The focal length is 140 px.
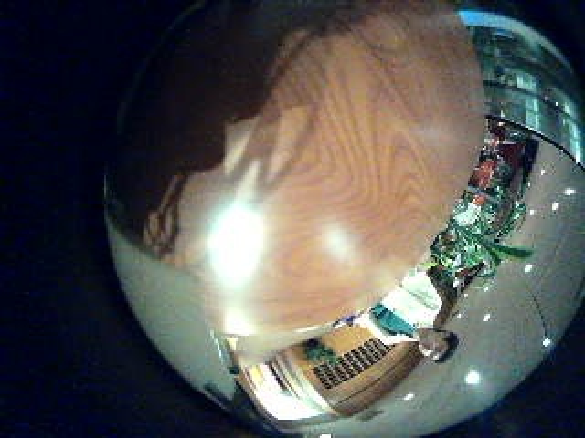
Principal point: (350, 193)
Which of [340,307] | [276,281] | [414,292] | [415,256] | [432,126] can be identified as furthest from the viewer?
[414,292]

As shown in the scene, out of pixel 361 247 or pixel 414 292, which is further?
pixel 414 292

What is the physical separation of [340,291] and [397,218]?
11.7cm

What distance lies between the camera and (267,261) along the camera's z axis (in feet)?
0.251

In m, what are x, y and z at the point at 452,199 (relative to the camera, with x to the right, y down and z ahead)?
(0.227, 0.016, 0.264)

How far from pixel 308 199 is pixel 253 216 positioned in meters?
0.031

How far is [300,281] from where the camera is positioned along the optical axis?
0.103 meters

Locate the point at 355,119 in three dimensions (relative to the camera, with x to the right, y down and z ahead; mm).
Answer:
(3, -41, 71)

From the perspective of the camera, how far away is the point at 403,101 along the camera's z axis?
8.2 cm

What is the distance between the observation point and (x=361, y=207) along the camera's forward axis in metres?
0.103

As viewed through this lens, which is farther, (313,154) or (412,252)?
(412,252)

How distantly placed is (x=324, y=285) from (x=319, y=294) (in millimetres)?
18

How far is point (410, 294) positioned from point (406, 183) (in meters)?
0.779

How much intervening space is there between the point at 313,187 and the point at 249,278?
0.268ft

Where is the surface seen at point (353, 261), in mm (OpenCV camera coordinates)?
(3, 71, 133)

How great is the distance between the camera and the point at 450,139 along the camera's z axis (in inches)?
5.79

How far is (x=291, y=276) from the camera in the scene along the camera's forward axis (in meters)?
0.094

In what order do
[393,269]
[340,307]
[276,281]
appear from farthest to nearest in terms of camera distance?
1. [393,269]
2. [340,307]
3. [276,281]

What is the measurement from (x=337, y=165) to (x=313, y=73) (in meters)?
0.049

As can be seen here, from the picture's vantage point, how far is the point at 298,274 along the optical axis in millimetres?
98

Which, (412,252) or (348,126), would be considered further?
(412,252)

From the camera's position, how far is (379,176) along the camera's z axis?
0.327 ft

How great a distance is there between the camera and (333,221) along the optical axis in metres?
0.094
